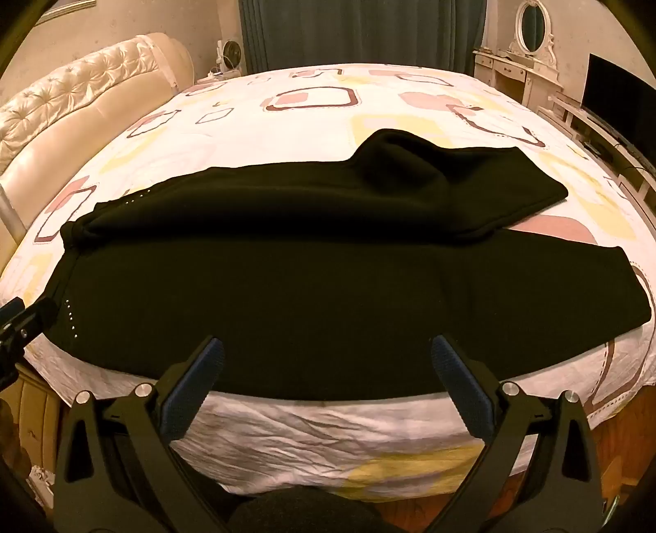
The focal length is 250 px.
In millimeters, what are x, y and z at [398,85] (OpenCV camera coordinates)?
(243, -619, 693)

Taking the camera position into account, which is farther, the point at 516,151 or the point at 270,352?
the point at 516,151

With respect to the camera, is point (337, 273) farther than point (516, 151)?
No

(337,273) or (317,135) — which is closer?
(337,273)

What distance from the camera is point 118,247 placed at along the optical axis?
0.792 ft

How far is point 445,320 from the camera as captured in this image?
0.565 ft

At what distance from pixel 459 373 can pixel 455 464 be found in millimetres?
93

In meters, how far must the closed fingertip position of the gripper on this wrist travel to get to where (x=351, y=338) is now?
0.046

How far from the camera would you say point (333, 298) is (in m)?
0.191

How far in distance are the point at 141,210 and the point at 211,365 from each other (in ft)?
0.866

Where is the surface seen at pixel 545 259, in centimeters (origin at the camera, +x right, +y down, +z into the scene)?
(23.6, -0.5, 20.0)

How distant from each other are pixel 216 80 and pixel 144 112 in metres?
0.702

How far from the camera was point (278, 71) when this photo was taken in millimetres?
1154

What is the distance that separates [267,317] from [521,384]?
0.664 ft

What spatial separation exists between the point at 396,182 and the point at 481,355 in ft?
0.610

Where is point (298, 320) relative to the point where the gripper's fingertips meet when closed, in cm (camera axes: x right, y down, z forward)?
(-2.3, 0.4, 5.2)

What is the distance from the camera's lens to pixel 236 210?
23.9 cm

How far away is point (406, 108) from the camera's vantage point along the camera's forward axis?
0.501 m

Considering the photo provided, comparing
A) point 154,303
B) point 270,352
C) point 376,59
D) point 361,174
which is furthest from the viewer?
point 376,59

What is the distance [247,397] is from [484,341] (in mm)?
174

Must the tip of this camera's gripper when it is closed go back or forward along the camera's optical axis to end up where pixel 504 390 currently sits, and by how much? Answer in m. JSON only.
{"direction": "back", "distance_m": 0.066}

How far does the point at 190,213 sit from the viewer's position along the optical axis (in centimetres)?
24.1

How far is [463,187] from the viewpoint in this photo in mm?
266

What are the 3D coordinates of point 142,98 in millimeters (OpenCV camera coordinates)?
(-1005, -899, 869)

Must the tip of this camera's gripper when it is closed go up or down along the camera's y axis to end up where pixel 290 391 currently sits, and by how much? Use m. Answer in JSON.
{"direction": "down", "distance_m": 0.046}

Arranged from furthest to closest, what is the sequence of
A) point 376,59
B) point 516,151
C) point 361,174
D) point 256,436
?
point 376,59
point 516,151
point 361,174
point 256,436

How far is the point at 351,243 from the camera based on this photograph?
8.86 inches
